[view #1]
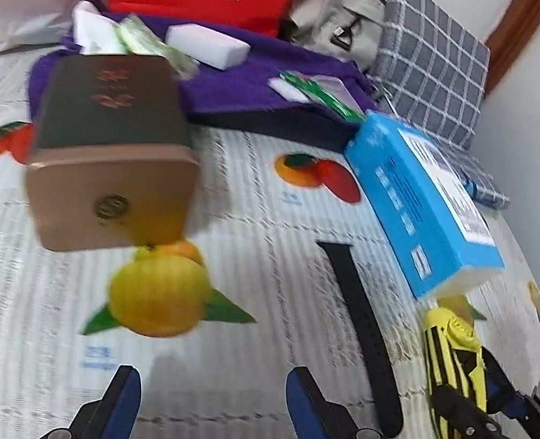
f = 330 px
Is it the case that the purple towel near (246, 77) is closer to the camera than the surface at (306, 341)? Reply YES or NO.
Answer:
NO
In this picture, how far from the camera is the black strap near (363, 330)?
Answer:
7.6 in
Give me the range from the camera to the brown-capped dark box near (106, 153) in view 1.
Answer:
4.9 in
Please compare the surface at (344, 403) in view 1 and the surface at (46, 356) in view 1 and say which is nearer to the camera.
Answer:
the surface at (46, 356) in view 1
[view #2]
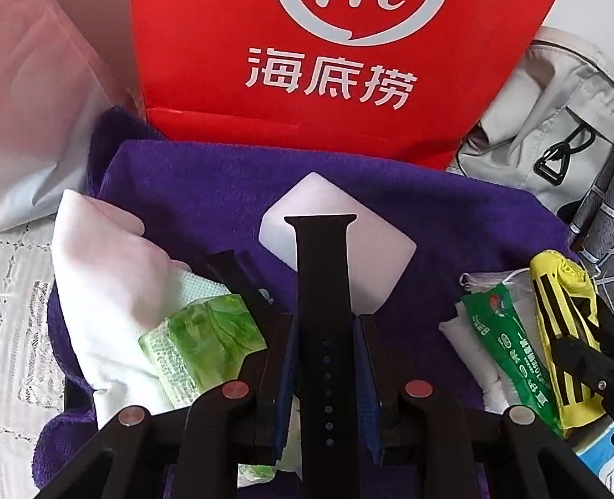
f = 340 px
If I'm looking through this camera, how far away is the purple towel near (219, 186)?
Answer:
8.0 in
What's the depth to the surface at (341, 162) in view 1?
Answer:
12.2 in
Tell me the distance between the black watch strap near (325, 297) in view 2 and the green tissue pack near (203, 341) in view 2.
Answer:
2.0 in
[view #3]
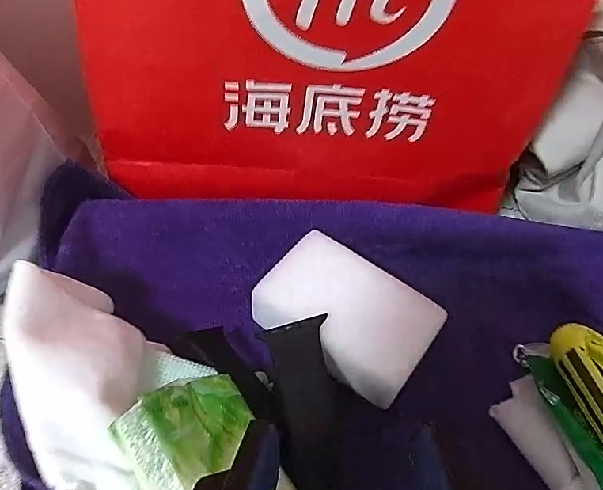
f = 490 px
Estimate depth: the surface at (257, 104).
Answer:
8.5 in
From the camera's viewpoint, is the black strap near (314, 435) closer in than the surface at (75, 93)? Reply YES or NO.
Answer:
YES
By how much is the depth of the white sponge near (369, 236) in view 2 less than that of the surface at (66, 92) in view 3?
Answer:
1.9 in
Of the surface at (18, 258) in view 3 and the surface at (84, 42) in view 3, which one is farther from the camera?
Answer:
the surface at (18, 258) in view 3
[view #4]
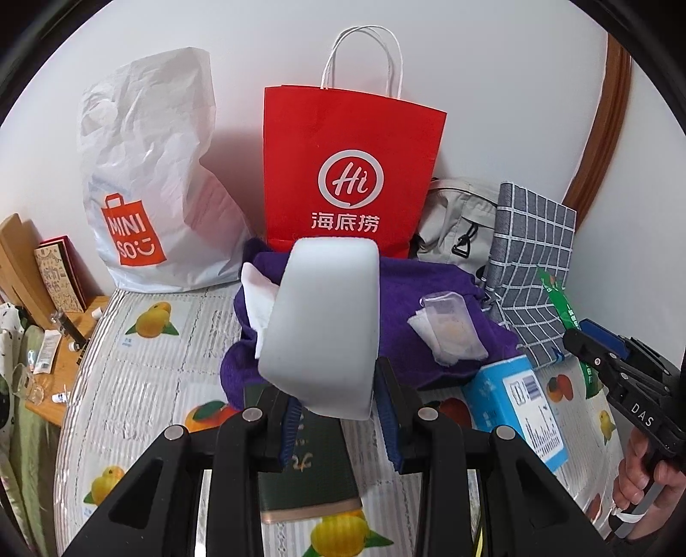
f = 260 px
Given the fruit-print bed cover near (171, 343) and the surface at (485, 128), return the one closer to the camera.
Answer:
the fruit-print bed cover near (171, 343)
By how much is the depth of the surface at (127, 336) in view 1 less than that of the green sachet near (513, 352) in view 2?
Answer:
1.8 in
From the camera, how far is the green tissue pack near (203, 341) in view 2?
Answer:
4.9 in
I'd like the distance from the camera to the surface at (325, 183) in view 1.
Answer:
10.9 in
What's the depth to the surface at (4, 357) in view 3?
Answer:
8.4 in
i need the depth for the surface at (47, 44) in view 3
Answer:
9.4 in
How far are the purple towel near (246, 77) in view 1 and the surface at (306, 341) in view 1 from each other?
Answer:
11.4 in
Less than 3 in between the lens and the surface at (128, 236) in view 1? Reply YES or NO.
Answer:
NO
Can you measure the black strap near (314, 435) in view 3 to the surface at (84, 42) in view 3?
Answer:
7.7 in
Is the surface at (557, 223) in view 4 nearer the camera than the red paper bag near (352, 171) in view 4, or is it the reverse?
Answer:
the red paper bag near (352, 171) in view 4
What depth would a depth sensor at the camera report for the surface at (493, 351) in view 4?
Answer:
12.1 in
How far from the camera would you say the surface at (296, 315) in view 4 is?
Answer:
4.0 in
